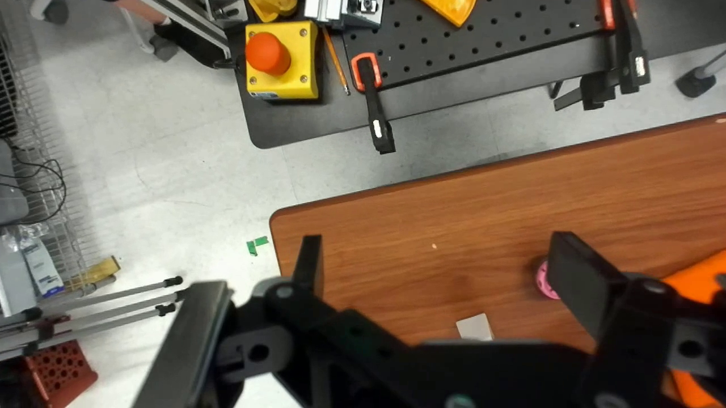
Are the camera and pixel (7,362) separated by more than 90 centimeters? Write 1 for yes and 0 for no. 1
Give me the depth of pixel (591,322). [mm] Around 133 millimeters.
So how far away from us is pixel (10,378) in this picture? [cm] That's 117.1 centimeters.
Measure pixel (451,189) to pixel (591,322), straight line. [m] approx 0.353 meters
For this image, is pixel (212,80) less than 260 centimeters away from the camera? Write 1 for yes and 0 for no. 1
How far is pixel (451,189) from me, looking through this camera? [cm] I'd estimate 48.1 centimeters.
